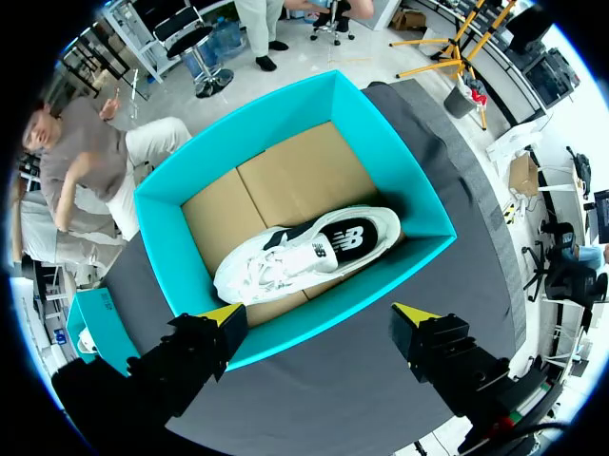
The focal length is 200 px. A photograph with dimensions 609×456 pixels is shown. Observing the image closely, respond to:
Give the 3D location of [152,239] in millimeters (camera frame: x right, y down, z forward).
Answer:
(-241, 9, 214)

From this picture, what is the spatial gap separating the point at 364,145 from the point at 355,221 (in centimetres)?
13.2

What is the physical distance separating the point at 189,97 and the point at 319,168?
1.810 metres

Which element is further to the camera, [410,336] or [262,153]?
[262,153]

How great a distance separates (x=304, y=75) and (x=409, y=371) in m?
1.833

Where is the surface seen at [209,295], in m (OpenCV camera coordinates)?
(-0.189, 0.107, 0.295)

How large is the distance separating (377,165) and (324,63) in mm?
1626

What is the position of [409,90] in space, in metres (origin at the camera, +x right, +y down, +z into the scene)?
(0.235, -0.375, 0.385)

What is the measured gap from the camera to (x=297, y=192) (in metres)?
0.348

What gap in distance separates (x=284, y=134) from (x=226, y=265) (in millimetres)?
249

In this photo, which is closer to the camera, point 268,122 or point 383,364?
point 268,122

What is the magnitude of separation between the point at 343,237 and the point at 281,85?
1501 millimetres

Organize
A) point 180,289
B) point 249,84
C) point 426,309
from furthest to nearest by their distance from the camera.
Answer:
point 249,84 → point 426,309 → point 180,289

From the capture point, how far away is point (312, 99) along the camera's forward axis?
27.0 cm

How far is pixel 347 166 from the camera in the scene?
0.354 m

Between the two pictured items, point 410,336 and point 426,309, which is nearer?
point 410,336

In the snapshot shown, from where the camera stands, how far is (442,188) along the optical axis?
0.363m

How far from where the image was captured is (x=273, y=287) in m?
0.251

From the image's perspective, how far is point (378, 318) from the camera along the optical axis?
34.3cm

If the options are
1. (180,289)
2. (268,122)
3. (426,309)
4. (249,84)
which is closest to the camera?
(180,289)

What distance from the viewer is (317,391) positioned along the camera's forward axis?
0.328 meters

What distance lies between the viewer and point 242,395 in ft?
1.049

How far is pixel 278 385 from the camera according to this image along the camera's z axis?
32.6 centimetres
